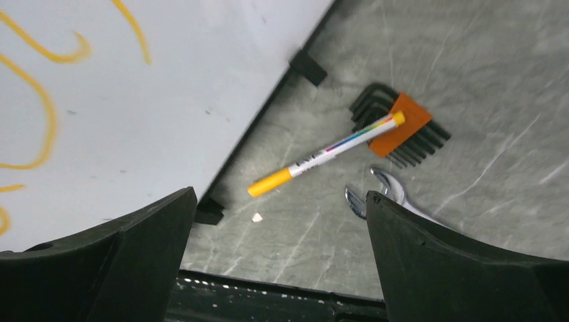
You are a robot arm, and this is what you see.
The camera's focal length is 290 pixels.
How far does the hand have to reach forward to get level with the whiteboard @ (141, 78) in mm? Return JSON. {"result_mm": 69}
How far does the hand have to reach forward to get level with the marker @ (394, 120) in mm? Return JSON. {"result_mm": 82}
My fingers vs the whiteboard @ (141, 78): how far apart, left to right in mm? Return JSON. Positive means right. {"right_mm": -85}
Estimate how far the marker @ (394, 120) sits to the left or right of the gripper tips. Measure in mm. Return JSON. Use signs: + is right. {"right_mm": 84}
